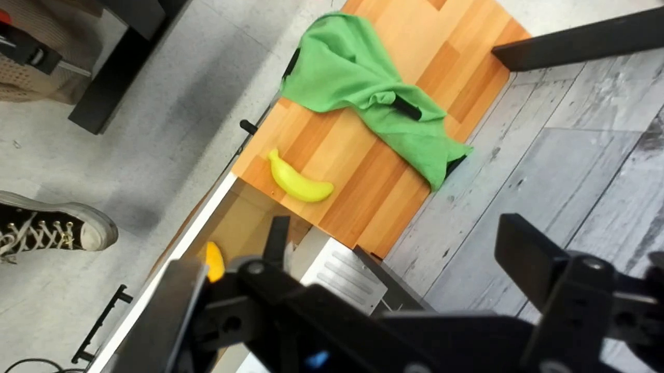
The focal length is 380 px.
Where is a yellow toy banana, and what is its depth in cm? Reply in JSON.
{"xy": [298, 182], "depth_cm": 47.4}
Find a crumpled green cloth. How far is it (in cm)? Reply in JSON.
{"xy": [358, 73], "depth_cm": 45.2}
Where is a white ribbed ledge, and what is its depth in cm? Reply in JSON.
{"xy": [345, 275], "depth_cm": 53.1}
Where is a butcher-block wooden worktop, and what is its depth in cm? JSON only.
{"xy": [363, 192], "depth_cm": 51.8}
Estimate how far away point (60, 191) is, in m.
0.949
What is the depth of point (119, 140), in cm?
96.2
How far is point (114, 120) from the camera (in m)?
0.953
